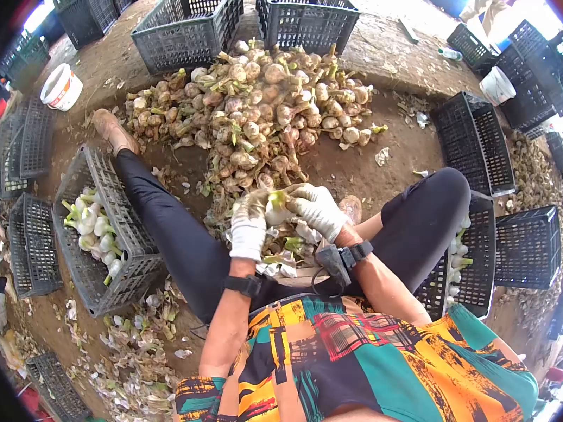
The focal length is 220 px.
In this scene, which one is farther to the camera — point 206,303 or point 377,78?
point 377,78

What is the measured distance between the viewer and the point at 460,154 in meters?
0.627

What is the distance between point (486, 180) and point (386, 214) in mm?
536

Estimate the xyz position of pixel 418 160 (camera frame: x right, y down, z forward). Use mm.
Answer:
(545, -209, 730)

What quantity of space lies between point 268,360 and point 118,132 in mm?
765

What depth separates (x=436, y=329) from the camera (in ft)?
0.674

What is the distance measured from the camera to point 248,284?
333 millimetres

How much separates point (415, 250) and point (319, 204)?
198 millimetres

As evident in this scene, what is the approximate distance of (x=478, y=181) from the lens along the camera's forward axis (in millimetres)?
554

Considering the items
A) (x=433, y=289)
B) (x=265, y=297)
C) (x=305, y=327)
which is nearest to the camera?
(x=305, y=327)

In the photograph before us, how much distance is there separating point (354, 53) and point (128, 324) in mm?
1322

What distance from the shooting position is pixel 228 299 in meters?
0.324

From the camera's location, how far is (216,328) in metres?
0.305

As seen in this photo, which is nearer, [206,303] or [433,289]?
[206,303]

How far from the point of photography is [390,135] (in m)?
0.720

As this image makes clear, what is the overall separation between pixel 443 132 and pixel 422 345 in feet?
2.981

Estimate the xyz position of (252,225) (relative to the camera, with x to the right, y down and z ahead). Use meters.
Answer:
(-0.048, 0.023, 0.353)

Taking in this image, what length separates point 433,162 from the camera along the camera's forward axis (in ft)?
2.398

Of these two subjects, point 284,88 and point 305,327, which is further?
point 284,88

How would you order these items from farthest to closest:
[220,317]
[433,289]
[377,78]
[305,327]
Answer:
[377,78], [433,289], [220,317], [305,327]

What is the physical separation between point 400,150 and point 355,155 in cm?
20.7

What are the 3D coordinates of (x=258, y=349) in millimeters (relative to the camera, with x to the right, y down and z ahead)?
(-32, 180, 241)

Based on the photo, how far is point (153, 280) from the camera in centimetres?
59.5
